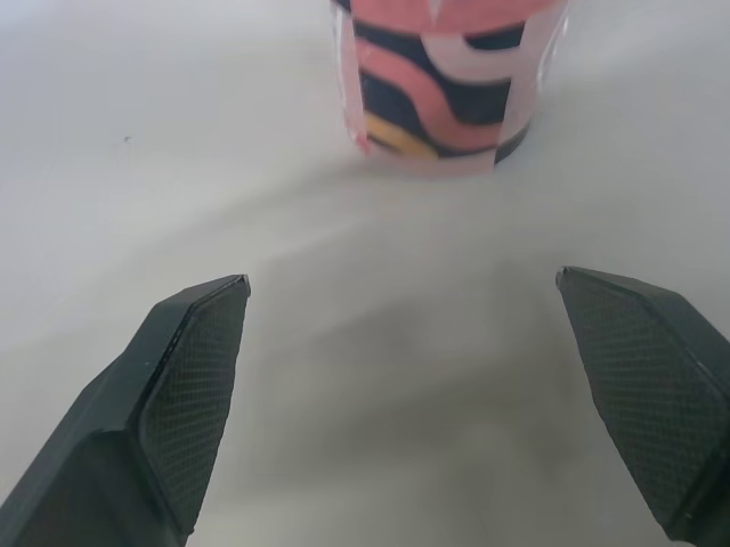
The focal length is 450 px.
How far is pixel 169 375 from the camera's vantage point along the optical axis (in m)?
0.063

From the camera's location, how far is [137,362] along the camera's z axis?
63 millimetres

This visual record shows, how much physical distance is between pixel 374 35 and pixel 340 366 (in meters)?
0.081

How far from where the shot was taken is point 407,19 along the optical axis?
0.319 feet

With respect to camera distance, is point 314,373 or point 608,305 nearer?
point 608,305

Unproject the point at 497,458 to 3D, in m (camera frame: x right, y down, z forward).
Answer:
(0.028, 0.040, 0.097)

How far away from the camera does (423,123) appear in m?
0.122

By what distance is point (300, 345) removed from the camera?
0.395 ft

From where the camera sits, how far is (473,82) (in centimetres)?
11.0

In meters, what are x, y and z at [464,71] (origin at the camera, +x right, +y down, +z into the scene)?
(0.023, -0.049, 0.107)

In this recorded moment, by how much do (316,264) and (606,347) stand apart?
0.264 feet

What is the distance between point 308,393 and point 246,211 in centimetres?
6.6

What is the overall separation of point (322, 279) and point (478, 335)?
0.154 feet

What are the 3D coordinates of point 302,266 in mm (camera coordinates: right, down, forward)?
(-19, -2, 134)

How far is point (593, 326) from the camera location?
88 millimetres

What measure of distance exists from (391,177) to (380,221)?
0.061 ft

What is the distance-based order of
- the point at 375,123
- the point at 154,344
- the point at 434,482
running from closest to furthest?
the point at 154,344 < the point at 434,482 < the point at 375,123

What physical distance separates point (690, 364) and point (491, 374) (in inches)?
2.10

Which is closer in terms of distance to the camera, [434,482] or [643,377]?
[643,377]

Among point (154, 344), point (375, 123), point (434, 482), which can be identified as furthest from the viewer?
point (375, 123)

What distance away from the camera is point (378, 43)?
106 mm

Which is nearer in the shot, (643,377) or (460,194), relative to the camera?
(643,377)

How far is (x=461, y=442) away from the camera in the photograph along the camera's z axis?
0.102 meters
